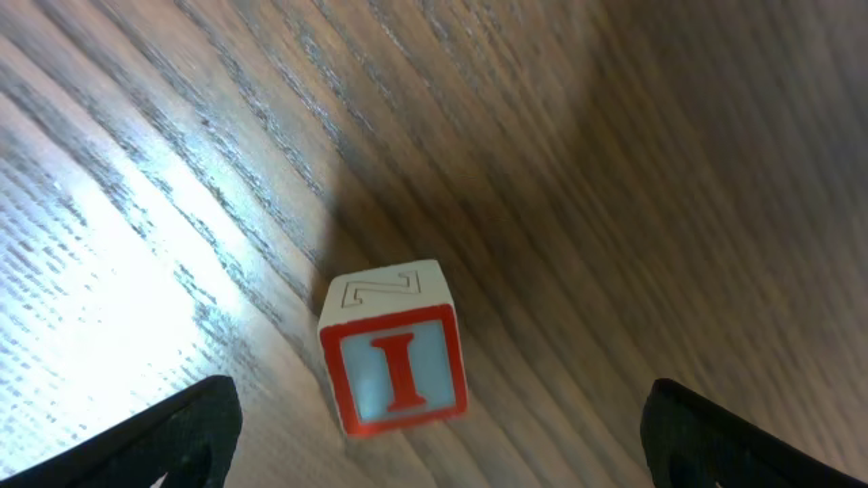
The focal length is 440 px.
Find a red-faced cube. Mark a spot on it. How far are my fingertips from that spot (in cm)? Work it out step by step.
Where the fingertips would meet: at (432, 400), depth ≈ 9.5 cm
Red-faced cube: at (389, 343), depth ≈ 9.7 cm
Forward = object depth − fingertip depth = 9.7 − 9.5 = 0.2 cm
Right of the fingertips ≈ -0.9 cm
Down from the fingertips ≈ -1.2 cm
Total distance = √(forward² + right² + down²) = √(0.2² + (-0.9)² + (-1.2)²) = 1.5 cm
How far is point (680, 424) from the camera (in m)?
0.081
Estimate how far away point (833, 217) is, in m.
0.139
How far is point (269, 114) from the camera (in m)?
0.109
